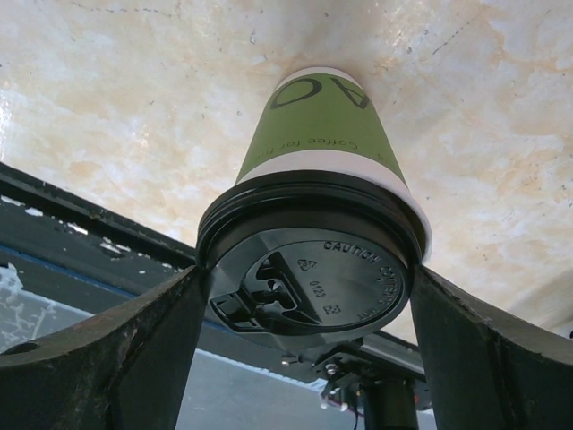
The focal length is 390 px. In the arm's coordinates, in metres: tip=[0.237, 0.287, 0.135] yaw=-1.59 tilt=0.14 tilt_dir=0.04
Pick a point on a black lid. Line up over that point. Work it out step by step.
Black lid: at (311, 246)
Going straight down, the gripper lands at: (307, 271)
Gap right in the image ≈ 0.002 m
Gap up in the image ≈ 0.025 m
Image right, in the arm's axes = (cos(yaw), sin(yaw)) = (cos(-1.59), sin(-1.59)) = (-0.019, -1.000)
Image up, in the arm's axes = (-sin(yaw), cos(yaw)) = (1.000, -0.019)
Move = gap right × image right + gap up × image up = 0.002 × (-0.019, -1.000) + 0.025 × (1.000, -0.019) = (0.025, -0.002) m
New position = tip + move = (0.237, 0.287) + (0.025, -0.002) = (0.262, 0.285) m
Length of the move = √(0.025² + (-0.002)²) = 0.025 m
Already lined up (within 0.02 m)? 0.025 ≥ 0.02, so no
